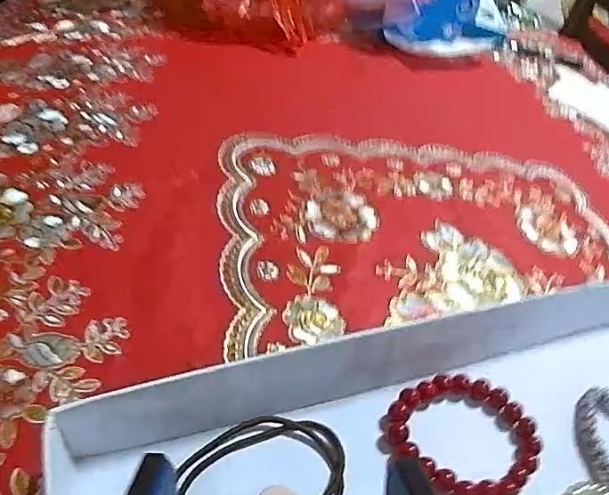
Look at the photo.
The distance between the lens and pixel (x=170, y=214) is 29.4 cm.
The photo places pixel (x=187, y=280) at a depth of 25.9 cm.
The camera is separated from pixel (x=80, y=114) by 36.9 cm.
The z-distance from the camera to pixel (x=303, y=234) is 29.8 cm.
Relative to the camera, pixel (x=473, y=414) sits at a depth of 22.2 cm.
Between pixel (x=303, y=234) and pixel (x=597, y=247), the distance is 20.9 cm.
